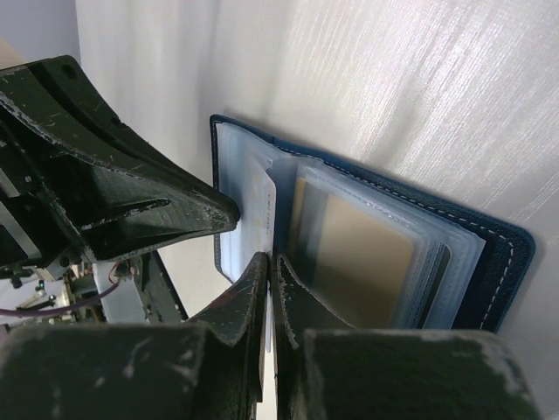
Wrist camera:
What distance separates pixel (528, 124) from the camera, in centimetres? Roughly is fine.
Roughly 8 cm
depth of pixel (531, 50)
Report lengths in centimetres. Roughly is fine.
Roughly 8 cm
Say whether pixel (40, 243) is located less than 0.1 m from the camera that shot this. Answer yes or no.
No
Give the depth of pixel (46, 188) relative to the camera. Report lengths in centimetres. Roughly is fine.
Roughly 16 cm
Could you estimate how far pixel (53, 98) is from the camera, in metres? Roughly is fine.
Roughly 0.16 m
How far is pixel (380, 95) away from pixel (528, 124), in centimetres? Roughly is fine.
Roughly 4 cm
